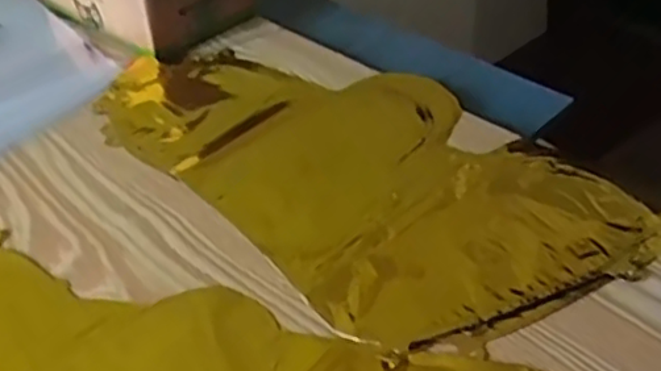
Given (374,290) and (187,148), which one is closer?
(374,290)

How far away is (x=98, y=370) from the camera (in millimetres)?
437

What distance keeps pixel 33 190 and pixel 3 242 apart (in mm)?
56

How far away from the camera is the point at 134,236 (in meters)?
0.525

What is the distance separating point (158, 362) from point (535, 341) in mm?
212

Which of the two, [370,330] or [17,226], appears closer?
[370,330]

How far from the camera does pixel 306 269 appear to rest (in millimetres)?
485

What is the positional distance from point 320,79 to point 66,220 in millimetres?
251

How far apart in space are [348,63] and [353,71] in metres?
0.013

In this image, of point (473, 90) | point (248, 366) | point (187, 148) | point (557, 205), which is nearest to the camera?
point (248, 366)

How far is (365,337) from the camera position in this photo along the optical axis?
1.444 ft

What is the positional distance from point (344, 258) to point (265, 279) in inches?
2.00

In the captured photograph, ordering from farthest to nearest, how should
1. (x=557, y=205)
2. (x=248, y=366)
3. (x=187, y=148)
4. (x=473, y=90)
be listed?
(x=473, y=90) → (x=187, y=148) → (x=557, y=205) → (x=248, y=366)

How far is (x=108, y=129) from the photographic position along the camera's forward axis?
0.620 metres

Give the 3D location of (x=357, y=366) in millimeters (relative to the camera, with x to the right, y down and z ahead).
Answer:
(16, 100, 427)

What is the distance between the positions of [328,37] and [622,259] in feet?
1.429

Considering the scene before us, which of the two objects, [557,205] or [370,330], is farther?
[557,205]

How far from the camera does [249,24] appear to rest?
0.749 m

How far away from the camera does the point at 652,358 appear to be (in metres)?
0.419

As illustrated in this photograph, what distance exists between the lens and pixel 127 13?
0.691m

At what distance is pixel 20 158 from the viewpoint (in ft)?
1.975

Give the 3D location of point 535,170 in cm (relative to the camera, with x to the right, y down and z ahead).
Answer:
(14.8, -1.1, 54.6)

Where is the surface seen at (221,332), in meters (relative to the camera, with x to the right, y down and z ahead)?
(-0.062, 0.086, 0.457)
